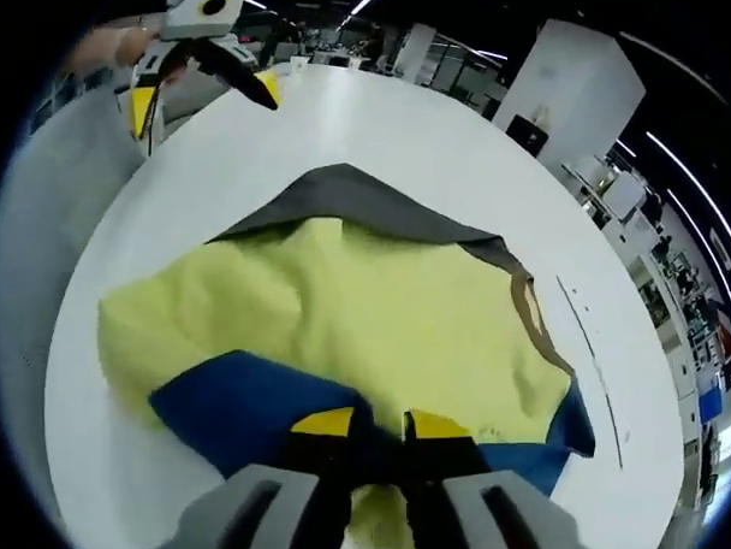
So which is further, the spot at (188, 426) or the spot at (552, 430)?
Looks like the spot at (552, 430).

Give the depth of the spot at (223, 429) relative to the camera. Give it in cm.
The spot at (223, 429) sits about 7.5 centimeters away.

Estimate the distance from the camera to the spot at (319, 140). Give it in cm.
That's 31.6 centimeters.

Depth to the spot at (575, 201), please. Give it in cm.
65.7 centimeters, roughly.

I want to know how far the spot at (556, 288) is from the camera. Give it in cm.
25.9 centimeters.

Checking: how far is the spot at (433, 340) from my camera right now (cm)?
15.7 centimeters, roughly.

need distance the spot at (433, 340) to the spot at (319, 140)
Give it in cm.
Around 30.1 centimeters, point to point.

